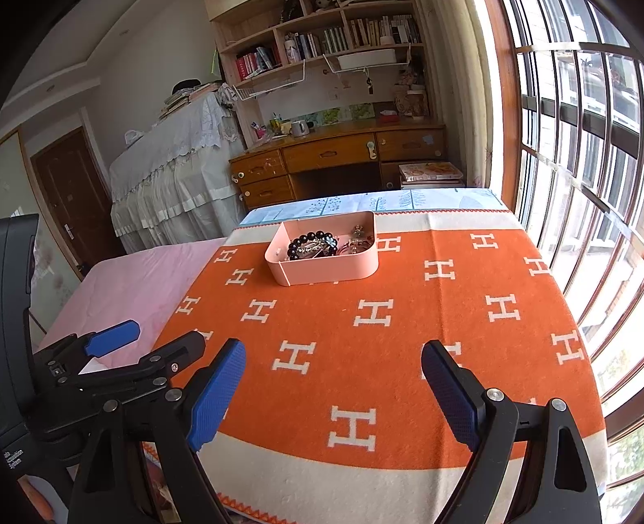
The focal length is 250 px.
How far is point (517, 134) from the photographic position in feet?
2.167

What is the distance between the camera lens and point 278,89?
149.5 cm

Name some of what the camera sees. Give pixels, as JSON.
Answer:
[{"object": "dark bead bracelet", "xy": [311, 243]}]

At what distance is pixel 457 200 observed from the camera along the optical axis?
521 mm

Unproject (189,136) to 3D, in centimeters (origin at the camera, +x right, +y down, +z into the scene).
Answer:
(-88.7, -84.8, 135.0)

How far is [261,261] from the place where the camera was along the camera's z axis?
515mm

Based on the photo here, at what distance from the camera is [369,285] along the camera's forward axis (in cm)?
38.4

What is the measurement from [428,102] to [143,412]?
1.653 meters

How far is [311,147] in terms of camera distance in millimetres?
1233

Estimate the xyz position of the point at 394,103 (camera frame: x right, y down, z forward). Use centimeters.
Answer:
(47.0, -107.4, 138.4)

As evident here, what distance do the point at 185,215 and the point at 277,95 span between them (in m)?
1.090

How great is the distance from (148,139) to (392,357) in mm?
2224

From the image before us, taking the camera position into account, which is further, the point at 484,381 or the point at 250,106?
the point at 250,106

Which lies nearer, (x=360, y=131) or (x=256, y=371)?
(x=256, y=371)

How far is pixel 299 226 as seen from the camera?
512 mm

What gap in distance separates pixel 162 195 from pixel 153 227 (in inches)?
12.87

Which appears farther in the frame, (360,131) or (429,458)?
(360,131)

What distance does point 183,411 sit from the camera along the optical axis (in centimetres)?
6.7
